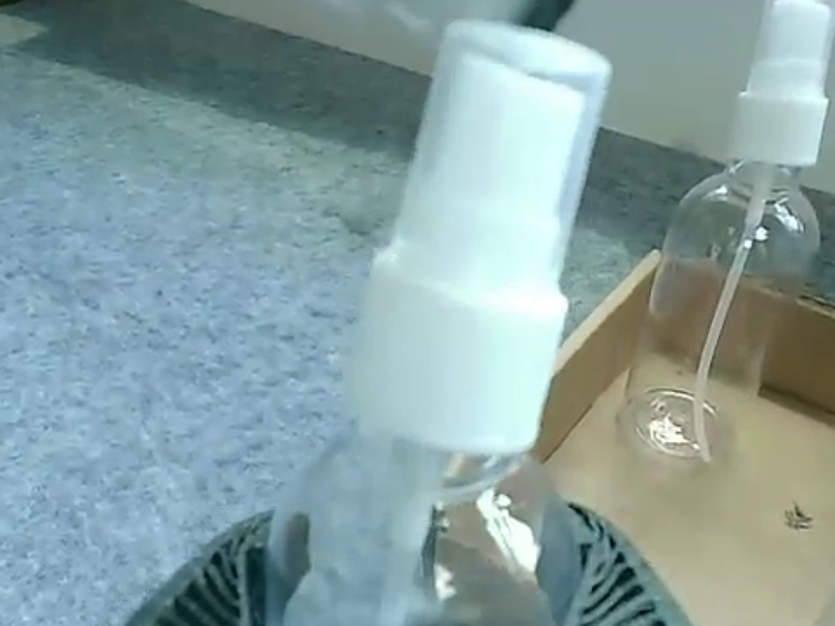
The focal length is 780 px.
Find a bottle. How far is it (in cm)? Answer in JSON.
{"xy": [740, 248], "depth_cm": 22.2}
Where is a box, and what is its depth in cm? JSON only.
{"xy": [750, 564], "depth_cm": 23.8}
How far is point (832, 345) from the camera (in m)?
0.275
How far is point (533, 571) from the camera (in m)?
0.099
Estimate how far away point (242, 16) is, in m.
0.595
